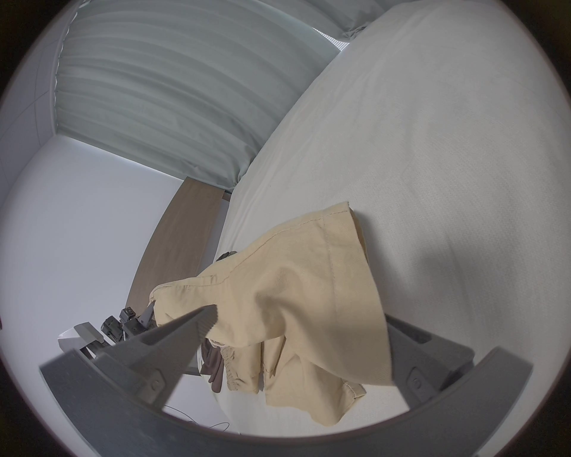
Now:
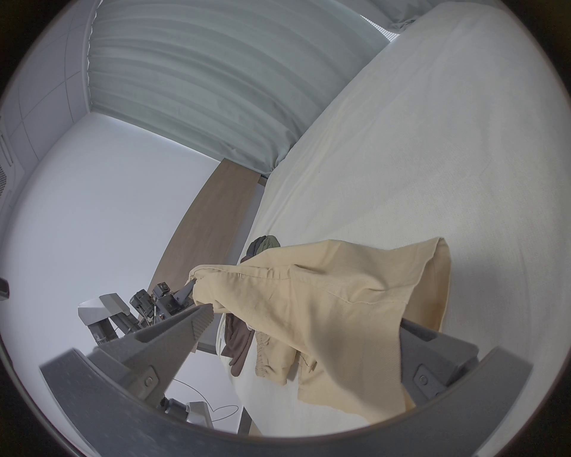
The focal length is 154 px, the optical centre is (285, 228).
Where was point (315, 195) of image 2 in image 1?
[266, 209]
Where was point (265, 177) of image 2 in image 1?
[229, 192]
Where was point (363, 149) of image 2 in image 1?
[304, 161]
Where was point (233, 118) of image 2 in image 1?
[193, 137]
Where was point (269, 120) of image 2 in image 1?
[228, 136]
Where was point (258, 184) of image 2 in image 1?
[223, 200]
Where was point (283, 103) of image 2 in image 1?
[241, 119]
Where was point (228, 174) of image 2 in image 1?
[192, 193]
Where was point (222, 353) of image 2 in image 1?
[202, 372]
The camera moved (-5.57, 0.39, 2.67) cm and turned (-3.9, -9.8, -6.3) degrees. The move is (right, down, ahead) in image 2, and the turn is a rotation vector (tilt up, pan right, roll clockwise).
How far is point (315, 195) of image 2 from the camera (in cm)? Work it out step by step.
In image 1: (266, 209)
Lens distortion: small
Corrected for the turn = (266, 209) rotated by (3.9, 9.8, 6.3) degrees = (295, 198)
Parallax in x = 295 − 315 = -20 px
Pixels from centre = 295 − 285 = 10 px
Depth = (focal length × move right − pixels from centre × move ahead) / parallax = (154 × (-5.57) − 10 × 2.67) / (-20) = (-857.78 − 26.7) / (-20) = -884.48 / (-20) = 44.2 cm
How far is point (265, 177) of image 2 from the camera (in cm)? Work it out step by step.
In image 1: (229, 192)
Lens distortion: small
Corrected for the turn = (229, 192) rotated by (3.9, 9.8, 6.3) degrees = (261, 178)
Parallax in x = 261 − 265 = -4 px, too small to triangulate
Depth by eye ≈ 144.7 cm
